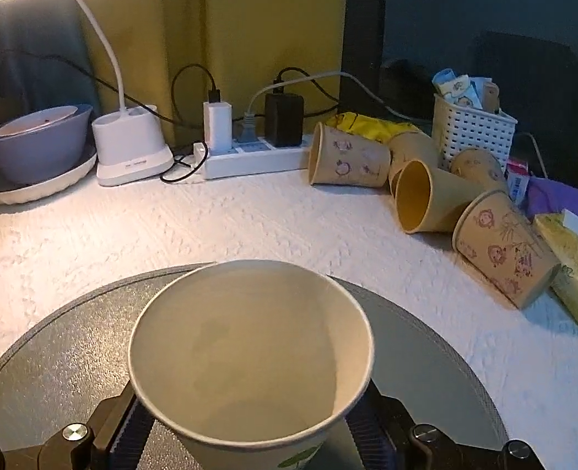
(1) depth from camera for the spot at x=125, y=324
(in centimeters)
Solution: 18.5 centimeters
(2) Which object lies further away from the lens, the spot at x=282, y=218 or the spot at x=444, y=48?
Solution: the spot at x=444, y=48
(3) How far away from the viewer does the spot at x=138, y=79 sit (centimeters)?
Solution: 37.3 centimeters
(4) Can you measure the spot at x=125, y=324 to the spot at x=260, y=100 (centimeters)?
Solution: 32.7 centimeters
(5) between the spot at x=260, y=100 and the spot at x=137, y=411 which is further from camera
Solution: the spot at x=260, y=100
